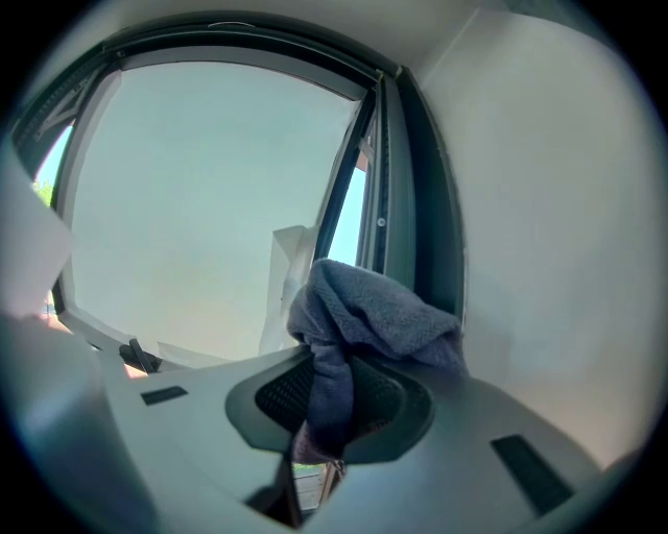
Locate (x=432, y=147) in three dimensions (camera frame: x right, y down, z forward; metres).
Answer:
(0.107, -0.131, 0.131)

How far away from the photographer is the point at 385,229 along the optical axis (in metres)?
0.123

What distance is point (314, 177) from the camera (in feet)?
0.993

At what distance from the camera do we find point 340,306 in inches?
3.63

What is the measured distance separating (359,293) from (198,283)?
336mm

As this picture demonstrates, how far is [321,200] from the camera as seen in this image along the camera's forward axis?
0.316m

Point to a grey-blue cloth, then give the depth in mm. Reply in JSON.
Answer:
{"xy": [371, 312], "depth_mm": 87}

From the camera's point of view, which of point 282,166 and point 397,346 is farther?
point 282,166

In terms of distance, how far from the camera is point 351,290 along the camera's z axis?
3.66 inches

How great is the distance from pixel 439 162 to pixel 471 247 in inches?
3.73

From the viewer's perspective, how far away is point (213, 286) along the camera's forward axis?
0.273m

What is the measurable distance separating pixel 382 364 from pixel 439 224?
0.113 metres

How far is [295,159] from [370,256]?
0.286m

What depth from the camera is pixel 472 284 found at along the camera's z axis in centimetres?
9.0

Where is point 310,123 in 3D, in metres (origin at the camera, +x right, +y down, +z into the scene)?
(-0.053, -0.317, 0.273)

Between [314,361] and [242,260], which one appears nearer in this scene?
[314,361]

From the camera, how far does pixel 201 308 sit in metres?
0.270

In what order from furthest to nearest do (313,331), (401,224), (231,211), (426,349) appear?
(231,211) > (401,224) > (313,331) > (426,349)
